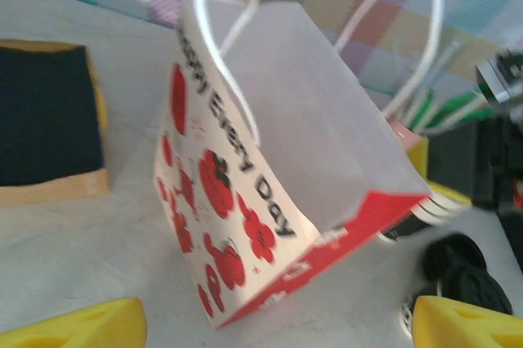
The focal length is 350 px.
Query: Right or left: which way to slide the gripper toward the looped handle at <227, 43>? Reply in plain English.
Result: The looped handle at <227, 43> is positioned to the gripper's left.
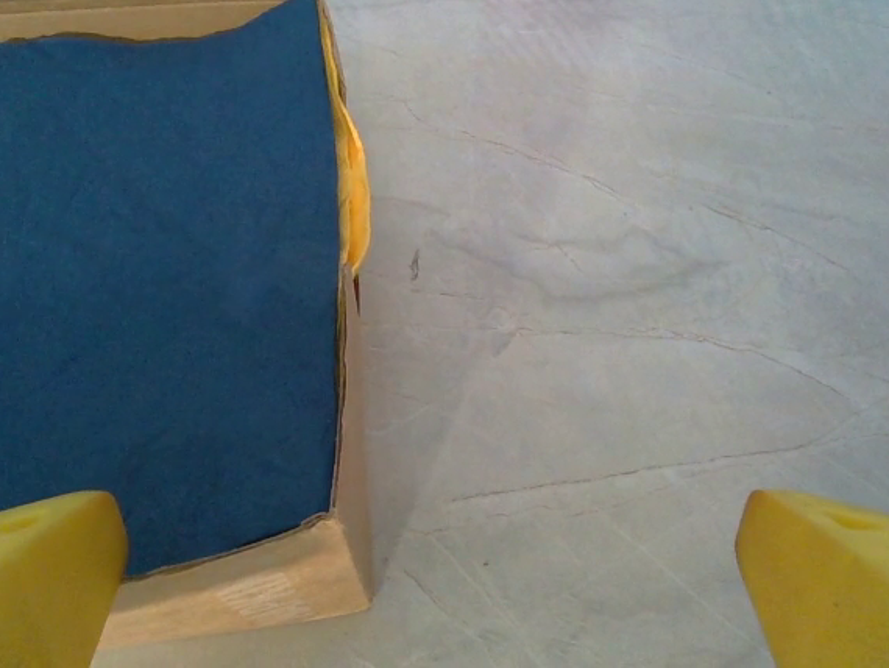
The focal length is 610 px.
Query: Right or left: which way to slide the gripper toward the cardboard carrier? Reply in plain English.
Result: The cardboard carrier is positioned to the gripper's left.
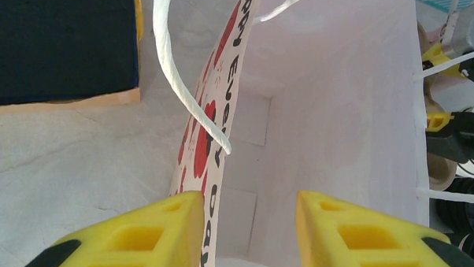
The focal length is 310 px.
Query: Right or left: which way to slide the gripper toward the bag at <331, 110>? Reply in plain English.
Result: The bag at <331, 110> is positioned to the gripper's right.
